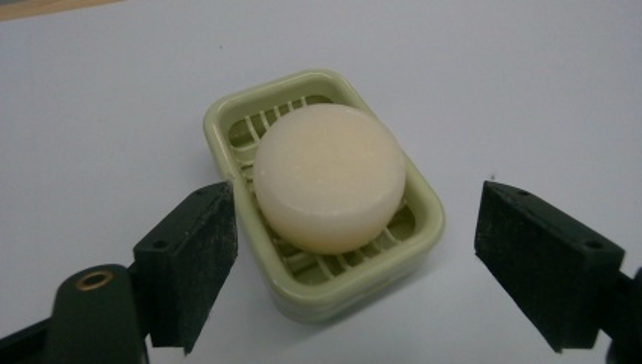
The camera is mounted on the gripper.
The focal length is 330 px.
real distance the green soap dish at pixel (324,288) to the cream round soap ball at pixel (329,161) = 0.051 m.
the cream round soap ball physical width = 0.064 m.
